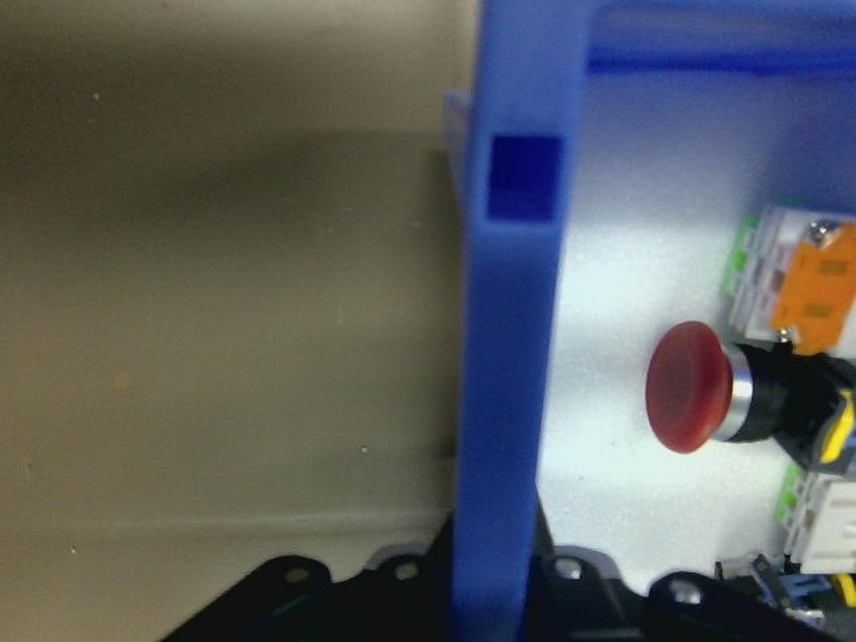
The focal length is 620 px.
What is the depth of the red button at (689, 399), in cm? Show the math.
Physical size ~ 3.9 cm
Opposite edges: (689, 321), (689, 452)
Size in pixels = 452 - 321 = 131 px
Depth = focal length * physical size / size in pixels = 620 * 3.9 / 131 = 18.5 cm
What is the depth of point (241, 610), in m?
0.100
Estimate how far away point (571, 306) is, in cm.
20.0
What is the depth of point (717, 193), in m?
0.185
